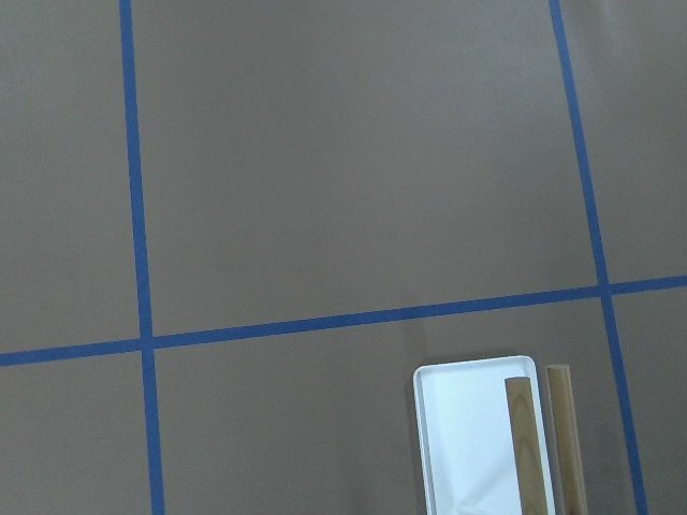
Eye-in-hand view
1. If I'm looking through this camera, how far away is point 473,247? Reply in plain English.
445 mm or so.
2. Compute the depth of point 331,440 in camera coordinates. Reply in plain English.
Somewhere near 413 mm.
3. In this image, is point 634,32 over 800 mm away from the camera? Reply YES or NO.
NO
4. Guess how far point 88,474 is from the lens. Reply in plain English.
Looks like 394 mm.
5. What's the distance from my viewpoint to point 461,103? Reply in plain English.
It's 461 mm away.
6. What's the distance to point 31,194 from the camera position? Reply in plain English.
Point 31,194 sits about 418 mm away.
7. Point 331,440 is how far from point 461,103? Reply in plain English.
My estimate is 321 mm.
